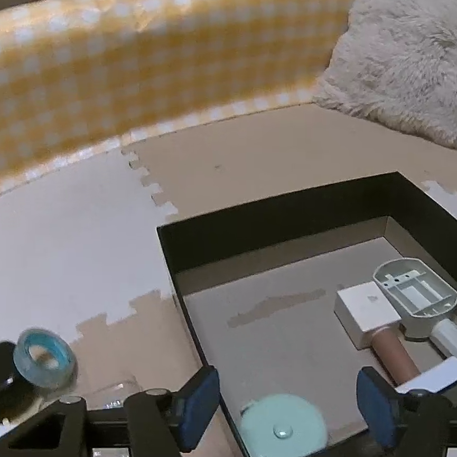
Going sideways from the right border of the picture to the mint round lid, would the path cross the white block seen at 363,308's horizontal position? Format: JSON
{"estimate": "yes"}
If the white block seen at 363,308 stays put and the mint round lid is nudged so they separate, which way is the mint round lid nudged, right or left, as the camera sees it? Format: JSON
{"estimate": "left"}
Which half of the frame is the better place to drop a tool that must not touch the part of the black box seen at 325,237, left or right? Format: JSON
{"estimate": "left"}
